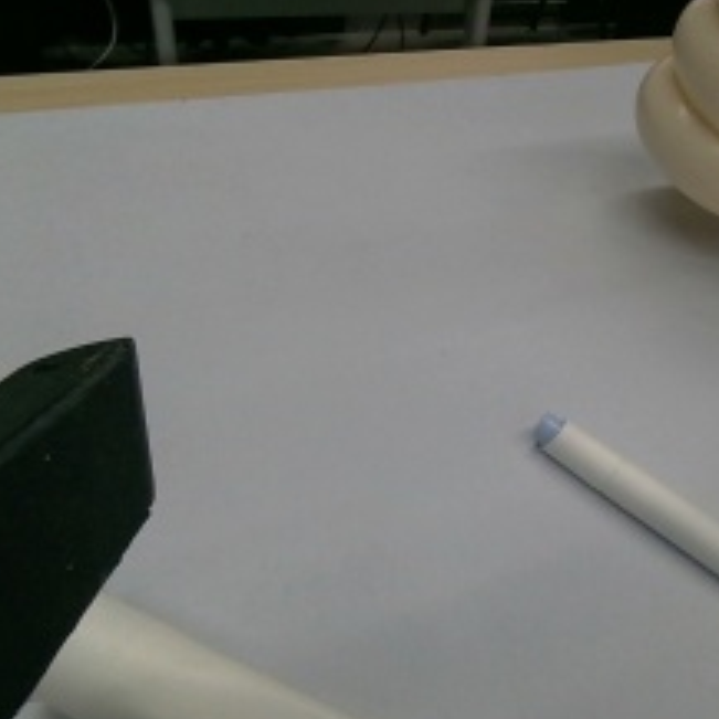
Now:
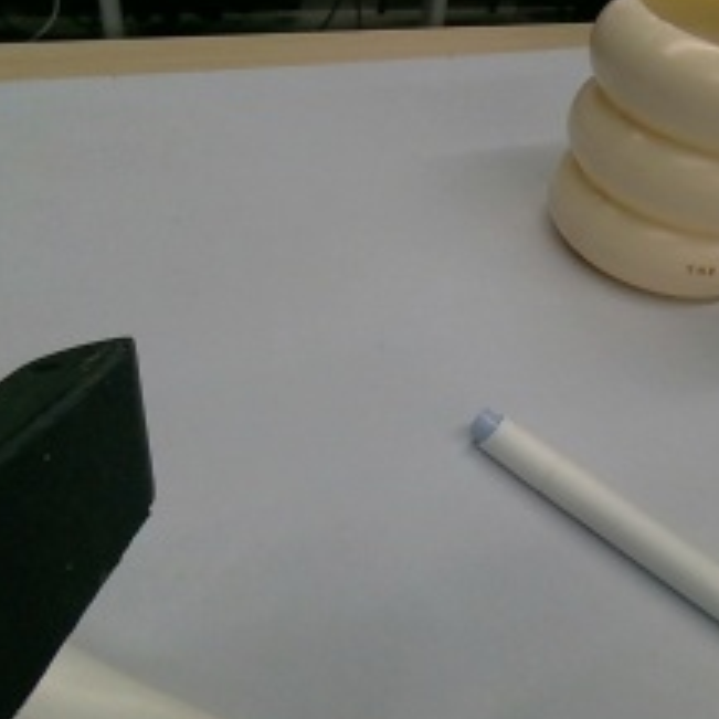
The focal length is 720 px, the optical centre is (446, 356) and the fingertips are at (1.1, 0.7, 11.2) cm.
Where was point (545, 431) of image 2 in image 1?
[607, 434]
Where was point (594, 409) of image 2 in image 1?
[655, 414]
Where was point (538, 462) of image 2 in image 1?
[600, 465]
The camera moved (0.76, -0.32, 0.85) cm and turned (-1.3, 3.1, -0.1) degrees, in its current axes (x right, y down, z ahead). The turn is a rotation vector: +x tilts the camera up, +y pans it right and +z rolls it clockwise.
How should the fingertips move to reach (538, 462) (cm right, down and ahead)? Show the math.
Match in image 1: (600, 465)
Lens distortion: small
Without the rotation = (600, 465) rotated by (1.3, -3.1, 0.1) degrees = (559, 448)
Disparity in x = 559 - 538 = 21 px
Pixels from centre = 559 - 446 = 113 px
Depth = (focal length × move right - pixels from centre × move ahead) / disparity = (720 × 0.76 - 113 × 0.85) / 21 = (547.2 - 96.05) / 21 = 451.15 / 21 = 21.5 cm
Right of the camera = (x - centre x) × depth / focal length = (538 - 446) × 21.5 / 720 = 2.7 cm
Down from the camera = (y - centre y) × depth / focal length = (462 - 356) × 21.5 / 720 = 3.2 cm
Offset = (right, down, depth) - fingertips = (2.7, 3.2, 21.5) - (1.1, 0.7, 11.2) = (1.6, 2.5, 10.3) cm
Between the fingers? no
